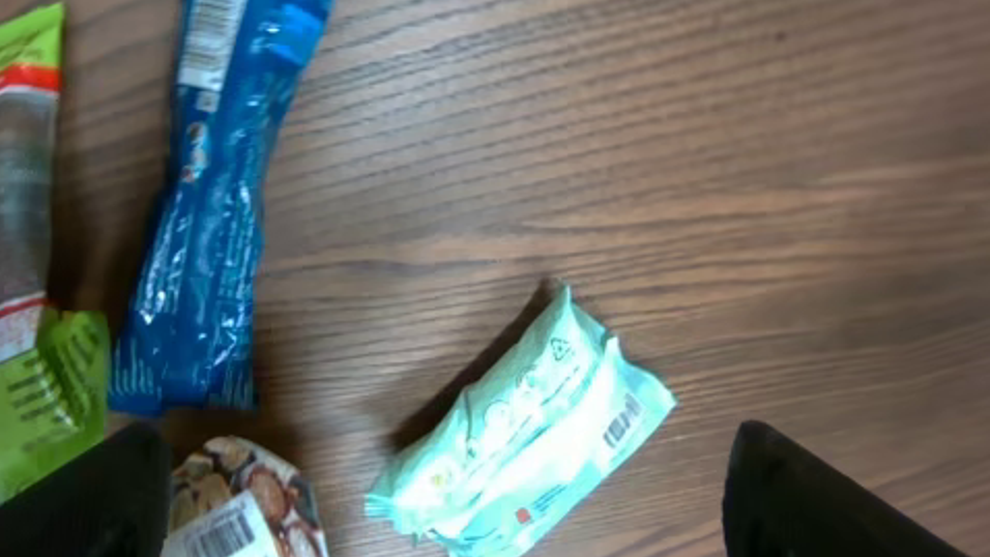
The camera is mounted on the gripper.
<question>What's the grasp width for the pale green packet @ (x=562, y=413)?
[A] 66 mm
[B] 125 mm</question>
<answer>[A] 66 mm</answer>
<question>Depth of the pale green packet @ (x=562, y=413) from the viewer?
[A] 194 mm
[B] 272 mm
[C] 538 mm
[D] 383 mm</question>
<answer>[B] 272 mm</answer>
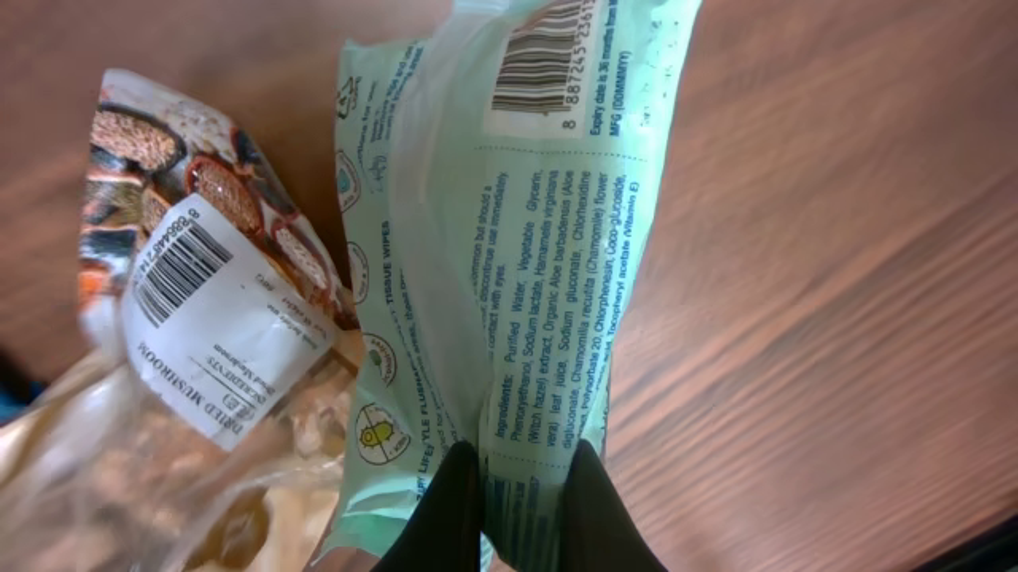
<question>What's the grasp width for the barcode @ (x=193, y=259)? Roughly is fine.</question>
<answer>12 mm</answer>
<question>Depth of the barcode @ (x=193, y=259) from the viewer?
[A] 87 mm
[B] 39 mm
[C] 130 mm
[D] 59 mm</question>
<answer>[C] 130 mm</answer>
